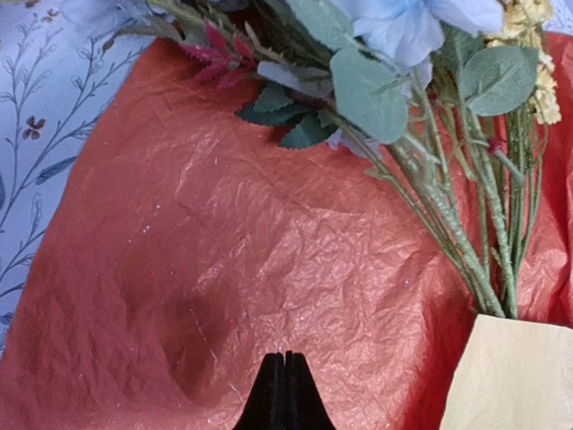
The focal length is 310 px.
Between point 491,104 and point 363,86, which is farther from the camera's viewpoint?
point 491,104

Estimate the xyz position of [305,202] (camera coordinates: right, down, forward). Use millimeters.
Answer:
(10, -4, 136)

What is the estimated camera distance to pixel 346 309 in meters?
0.135

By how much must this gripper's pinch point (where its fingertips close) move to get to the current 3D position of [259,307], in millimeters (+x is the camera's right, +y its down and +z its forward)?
(-11, -10, 33)

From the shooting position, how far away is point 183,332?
0.389ft

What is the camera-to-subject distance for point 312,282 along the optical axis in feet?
0.436

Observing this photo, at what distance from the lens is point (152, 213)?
0.122m

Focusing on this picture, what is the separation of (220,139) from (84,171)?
0.213ft

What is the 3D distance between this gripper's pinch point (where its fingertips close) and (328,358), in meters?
0.045

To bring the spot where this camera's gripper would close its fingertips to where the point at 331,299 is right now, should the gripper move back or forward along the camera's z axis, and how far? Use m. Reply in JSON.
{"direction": "forward", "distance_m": 0.040}

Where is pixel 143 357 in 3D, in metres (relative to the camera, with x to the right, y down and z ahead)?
(-0.061, 0.064, 0.113)

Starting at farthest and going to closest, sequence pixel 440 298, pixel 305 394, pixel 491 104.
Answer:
pixel 440 298, pixel 491 104, pixel 305 394

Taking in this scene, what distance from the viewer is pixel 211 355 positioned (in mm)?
120

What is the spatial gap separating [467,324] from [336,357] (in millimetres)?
81

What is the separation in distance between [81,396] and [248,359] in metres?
0.085

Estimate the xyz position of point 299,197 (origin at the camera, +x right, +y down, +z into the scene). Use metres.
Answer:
(0.007, -0.006, 0.135)

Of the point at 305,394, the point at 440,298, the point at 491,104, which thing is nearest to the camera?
the point at 305,394

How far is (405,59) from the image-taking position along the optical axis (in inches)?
3.89

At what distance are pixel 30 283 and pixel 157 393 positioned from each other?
7.8 centimetres

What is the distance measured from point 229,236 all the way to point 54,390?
0.392 feet

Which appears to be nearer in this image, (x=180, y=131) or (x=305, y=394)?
(x=305, y=394)

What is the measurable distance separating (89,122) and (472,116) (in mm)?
181

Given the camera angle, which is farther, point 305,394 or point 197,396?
point 197,396

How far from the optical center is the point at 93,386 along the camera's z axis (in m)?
0.106

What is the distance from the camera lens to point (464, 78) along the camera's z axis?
0.112 m

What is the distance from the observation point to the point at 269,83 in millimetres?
126

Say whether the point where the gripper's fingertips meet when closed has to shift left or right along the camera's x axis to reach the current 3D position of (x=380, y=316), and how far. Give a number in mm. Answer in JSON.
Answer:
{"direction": "right", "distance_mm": 47}
